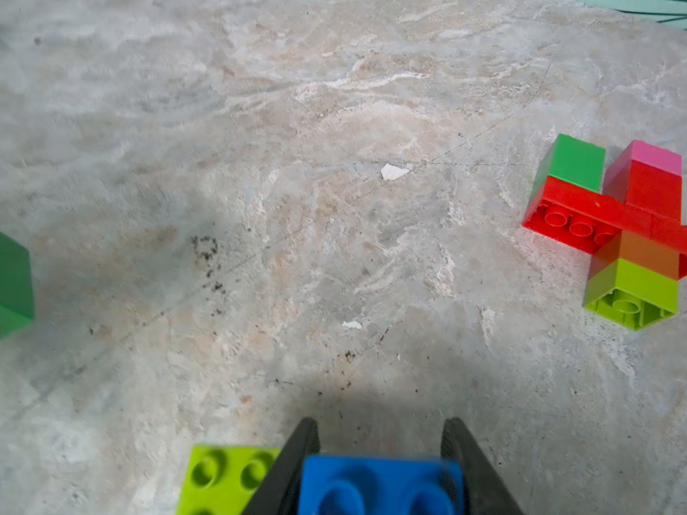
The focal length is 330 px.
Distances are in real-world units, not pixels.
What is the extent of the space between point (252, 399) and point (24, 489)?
10.5cm

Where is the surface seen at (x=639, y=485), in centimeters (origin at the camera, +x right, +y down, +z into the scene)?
(15.1, 10.8, 15.9)

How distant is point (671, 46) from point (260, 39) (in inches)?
17.04

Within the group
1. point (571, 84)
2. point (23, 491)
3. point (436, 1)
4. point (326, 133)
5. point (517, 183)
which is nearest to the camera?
point (23, 491)

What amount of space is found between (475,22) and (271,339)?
36.5cm

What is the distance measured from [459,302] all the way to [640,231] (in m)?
0.12

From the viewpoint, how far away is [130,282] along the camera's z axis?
0.22 metres

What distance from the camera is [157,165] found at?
0.26 m

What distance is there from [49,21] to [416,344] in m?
0.44

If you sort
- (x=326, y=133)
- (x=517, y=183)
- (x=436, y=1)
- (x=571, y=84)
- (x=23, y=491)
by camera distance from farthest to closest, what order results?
(x=436, y=1)
(x=571, y=84)
(x=326, y=133)
(x=517, y=183)
(x=23, y=491)

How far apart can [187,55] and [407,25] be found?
8.59 inches

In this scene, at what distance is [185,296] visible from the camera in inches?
8.36

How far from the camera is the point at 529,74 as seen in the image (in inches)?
11.92

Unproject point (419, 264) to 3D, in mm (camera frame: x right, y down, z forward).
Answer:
(52, 4, 217)

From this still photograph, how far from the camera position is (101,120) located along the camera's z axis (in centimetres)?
27.9

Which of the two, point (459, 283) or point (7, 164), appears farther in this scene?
point (7, 164)

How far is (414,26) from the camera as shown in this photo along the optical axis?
1.107 ft

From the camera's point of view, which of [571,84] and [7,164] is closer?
[7,164]

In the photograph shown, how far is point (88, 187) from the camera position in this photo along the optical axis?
0.25 meters

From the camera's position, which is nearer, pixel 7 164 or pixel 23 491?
pixel 23 491

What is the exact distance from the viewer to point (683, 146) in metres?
0.26

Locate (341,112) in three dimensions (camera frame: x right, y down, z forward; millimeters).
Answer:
(-1, -115, 281)

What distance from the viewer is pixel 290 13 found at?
13.68 inches
